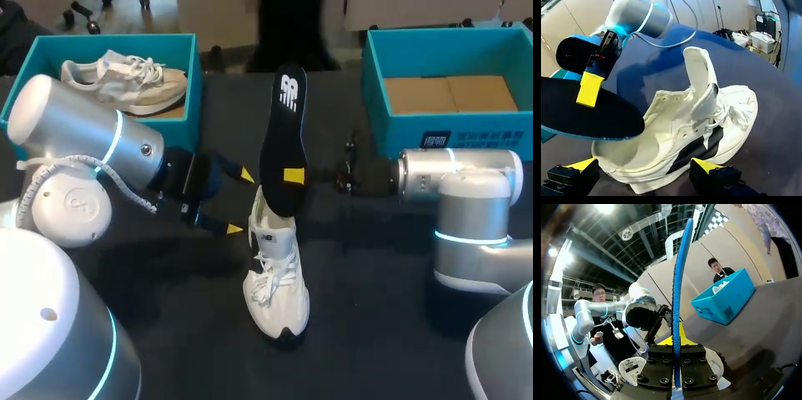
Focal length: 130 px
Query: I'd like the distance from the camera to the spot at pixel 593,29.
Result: Roughly 170cm
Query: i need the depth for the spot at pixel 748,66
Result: Roughly 34cm
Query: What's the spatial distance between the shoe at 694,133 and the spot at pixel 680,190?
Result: Roughly 11cm
